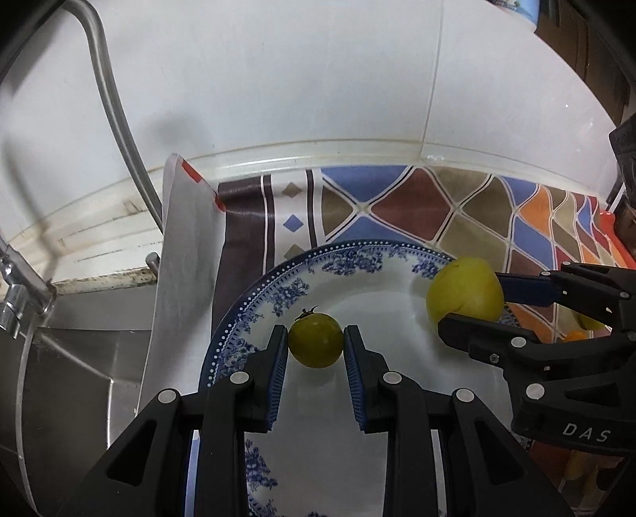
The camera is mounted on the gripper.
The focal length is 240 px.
Relative to the small green tomato at <315, 340>, how far left/right, up/down and forward/back is the blue-patterned plate at <278, 286>, using the camera's directions? Answer in centimetres. No need to be exact.
left: 2 / up: 2 / forward: 5

Is the small green tomato at <315, 340> narrow enough to fit between fingers with a 6.8 cm opening? (yes/no)
yes

